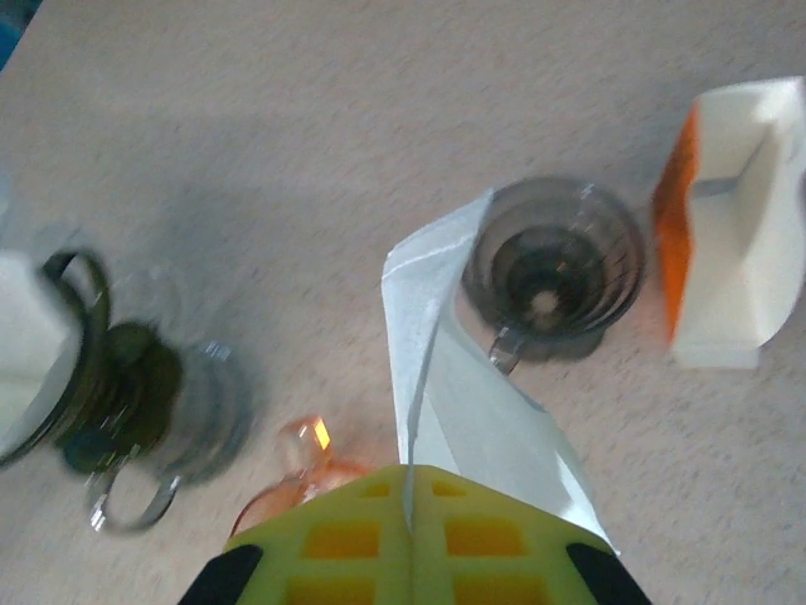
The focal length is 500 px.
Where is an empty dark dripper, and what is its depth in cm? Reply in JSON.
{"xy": [553, 270], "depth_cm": 34.7}
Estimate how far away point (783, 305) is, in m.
0.28
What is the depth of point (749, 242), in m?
0.33
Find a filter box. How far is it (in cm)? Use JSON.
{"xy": [738, 227], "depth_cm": 34.2}
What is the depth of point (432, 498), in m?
0.08
